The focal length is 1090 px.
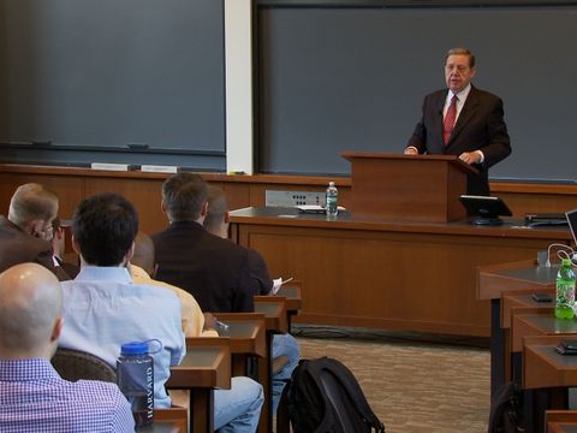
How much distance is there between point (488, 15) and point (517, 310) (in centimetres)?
475

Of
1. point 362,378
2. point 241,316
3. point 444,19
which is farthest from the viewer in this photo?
point 444,19

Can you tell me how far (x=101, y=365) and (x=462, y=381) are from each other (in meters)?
3.66

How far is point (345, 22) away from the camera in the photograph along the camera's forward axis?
8.87 m

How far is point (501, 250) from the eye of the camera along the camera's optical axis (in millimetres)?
6591

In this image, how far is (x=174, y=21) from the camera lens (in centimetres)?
932

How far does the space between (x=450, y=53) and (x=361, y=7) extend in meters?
2.08

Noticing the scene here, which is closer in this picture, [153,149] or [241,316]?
[241,316]

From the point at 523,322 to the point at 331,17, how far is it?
5245 mm

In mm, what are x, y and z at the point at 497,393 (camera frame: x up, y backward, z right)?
(-750, -4604, 882)

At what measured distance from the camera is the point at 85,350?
297cm

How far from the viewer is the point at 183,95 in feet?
30.8

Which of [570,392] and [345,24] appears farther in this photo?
[345,24]

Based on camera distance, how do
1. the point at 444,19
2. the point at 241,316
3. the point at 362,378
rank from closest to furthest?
the point at 241,316 → the point at 362,378 → the point at 444,19

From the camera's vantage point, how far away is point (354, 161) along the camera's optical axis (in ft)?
22.6

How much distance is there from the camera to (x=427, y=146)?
23.9 feet

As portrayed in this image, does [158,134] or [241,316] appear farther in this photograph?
[158,134]

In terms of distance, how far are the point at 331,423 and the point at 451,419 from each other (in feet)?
4.44

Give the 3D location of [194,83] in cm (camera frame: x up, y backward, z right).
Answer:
(113, -934, -80)

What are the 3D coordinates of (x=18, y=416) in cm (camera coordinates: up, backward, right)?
(-42, -231, -57)

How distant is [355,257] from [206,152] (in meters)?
2.72

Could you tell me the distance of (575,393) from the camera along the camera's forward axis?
3.98 m

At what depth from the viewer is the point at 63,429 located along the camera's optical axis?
2.32m
